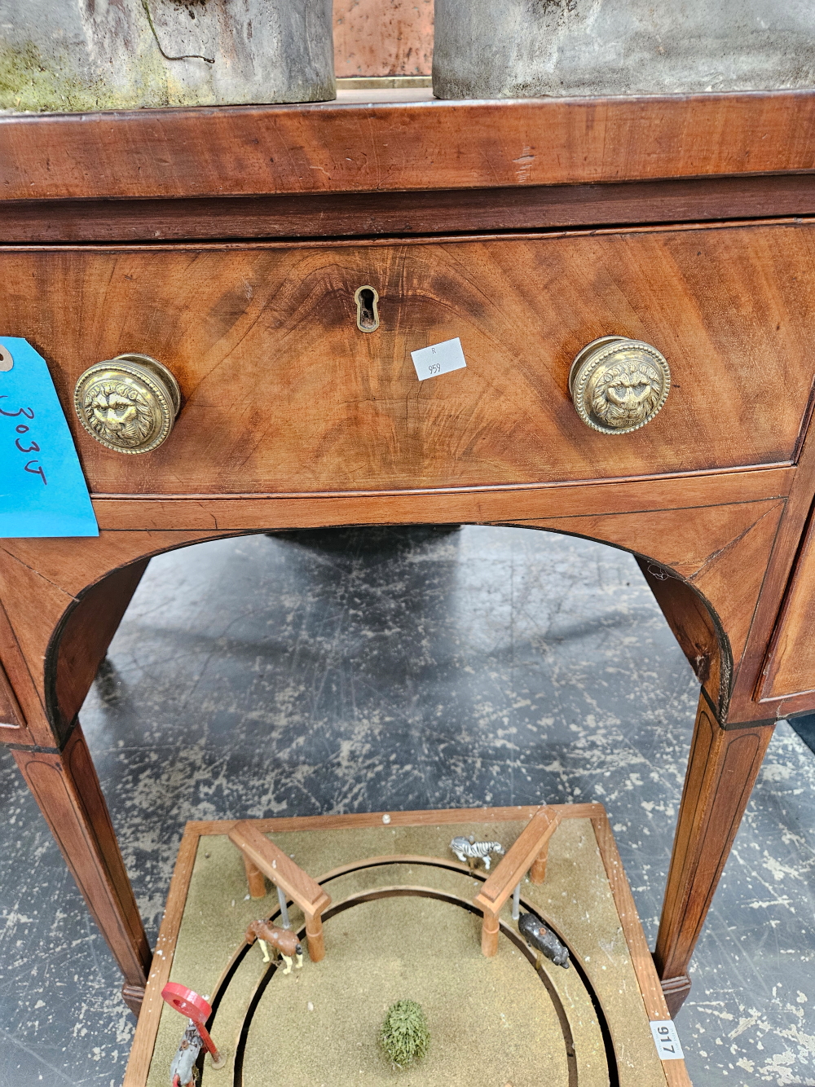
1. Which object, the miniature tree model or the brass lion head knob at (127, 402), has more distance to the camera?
miniature tree model
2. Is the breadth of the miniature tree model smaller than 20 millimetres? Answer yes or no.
No
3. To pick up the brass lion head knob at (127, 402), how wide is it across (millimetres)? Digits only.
49
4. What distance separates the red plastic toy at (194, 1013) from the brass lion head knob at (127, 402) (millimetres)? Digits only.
435
